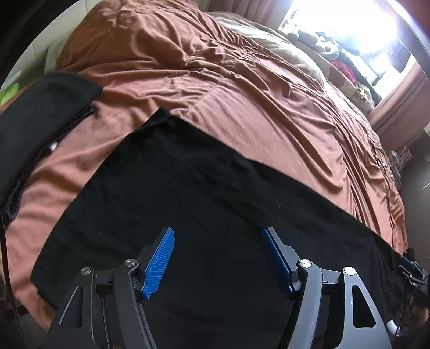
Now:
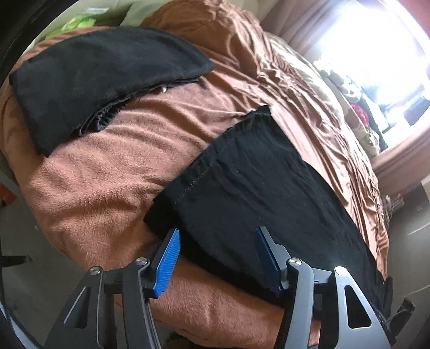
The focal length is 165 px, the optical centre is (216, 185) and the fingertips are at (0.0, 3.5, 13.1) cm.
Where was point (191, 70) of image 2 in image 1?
[66, 114]
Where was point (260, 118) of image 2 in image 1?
[149, 132]
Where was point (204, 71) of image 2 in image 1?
[84, 103]
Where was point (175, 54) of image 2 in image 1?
[56, 102]
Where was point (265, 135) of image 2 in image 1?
[164, 150]
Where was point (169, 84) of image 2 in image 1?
[56, 138]
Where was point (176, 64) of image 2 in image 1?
[52, 117]
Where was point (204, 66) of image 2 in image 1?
[84, 98]
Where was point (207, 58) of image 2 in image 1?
[94, 83]
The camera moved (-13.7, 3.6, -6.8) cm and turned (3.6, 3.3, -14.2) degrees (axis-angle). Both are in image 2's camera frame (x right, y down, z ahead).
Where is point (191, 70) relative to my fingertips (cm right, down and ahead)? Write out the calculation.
Match in image 1: (66, 114)
Lens distortion: too large to triangulate
Estimated depth ≈ 19.2 cm
Right of the camera ≈ -3.5 cm
Down from the camera ≈ -16.4 cm
From the fingertips = (right, down, depth) − fingertips = (-3.5, -16.4, 19.2) − (0.0, 3.5, 13.1) = (-3.5, -19.9, 6.1) cm
Between the fingers? no
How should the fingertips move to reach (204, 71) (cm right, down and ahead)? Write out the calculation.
Match in image 1: (84, 103)
Lens distortion: too large to triangulate
Estimated depth ≈ 21.6 cm
Right of the camera ≈ -1.9 cm
Down from the camera ≈ -18.1 cm
From the fingertips = (right, down, depth) − fingertips = (-1.9, -18.1, 21.6) − (0.0, 3.5, 13.1) = (-1.9, -21.6, 8.5) cm
Between the fingers? no
